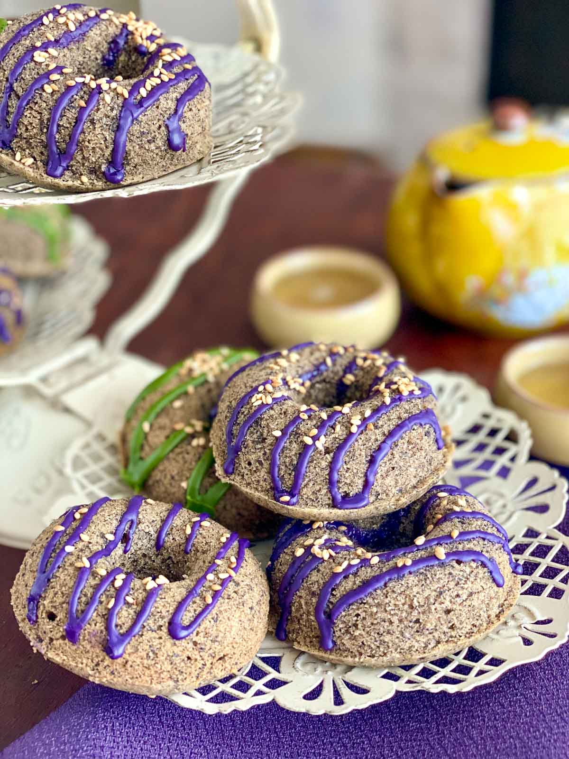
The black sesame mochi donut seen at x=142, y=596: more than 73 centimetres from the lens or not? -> no
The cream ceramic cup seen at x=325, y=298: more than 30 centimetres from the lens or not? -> yes
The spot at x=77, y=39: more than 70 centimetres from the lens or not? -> no
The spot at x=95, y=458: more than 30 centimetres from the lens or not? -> yes
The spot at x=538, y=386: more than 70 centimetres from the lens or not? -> no
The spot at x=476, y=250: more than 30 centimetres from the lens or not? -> yes
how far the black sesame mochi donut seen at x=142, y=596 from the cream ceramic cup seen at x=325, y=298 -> Looks like 23 centimetres.
